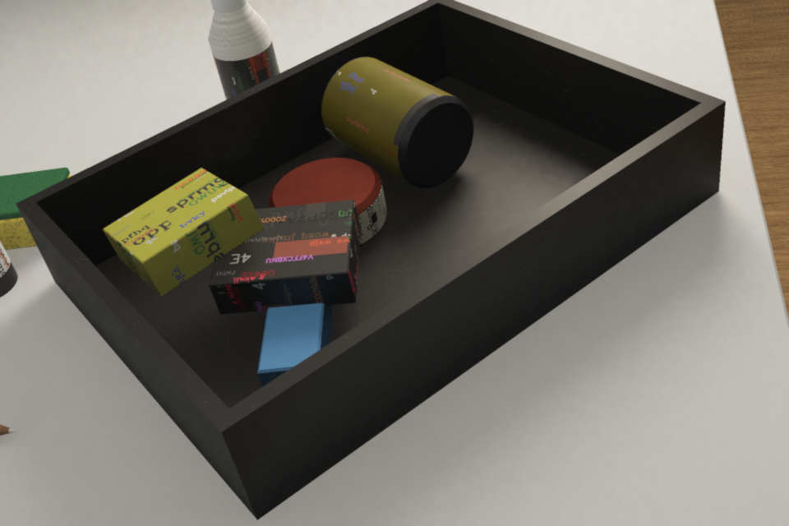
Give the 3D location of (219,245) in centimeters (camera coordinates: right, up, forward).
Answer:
(-11.2, 1.1, 61.0)

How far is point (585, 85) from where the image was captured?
2.396 ft

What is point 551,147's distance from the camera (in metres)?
0.760

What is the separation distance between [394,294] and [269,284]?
0.091 meters

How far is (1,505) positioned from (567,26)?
2.135 feet

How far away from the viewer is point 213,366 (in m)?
0.626

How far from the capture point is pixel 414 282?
65.9 centimetres

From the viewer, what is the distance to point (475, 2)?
0.991 meters

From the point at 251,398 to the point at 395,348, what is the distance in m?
0.089

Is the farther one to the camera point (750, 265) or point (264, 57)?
point (264, 57)

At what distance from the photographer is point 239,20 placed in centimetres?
79.0

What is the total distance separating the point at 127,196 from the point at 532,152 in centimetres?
31.6

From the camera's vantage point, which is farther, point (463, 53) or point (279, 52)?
point (279, 52)

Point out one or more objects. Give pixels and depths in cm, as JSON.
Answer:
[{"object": "box", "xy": [292, 260], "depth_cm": 61.5}]

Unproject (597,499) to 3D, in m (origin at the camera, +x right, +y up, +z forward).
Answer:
(0.108, -0.125, 0.505)

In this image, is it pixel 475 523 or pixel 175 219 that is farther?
pixel 175 219

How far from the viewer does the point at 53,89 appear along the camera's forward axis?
0.987 metres

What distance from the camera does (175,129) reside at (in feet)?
2.391
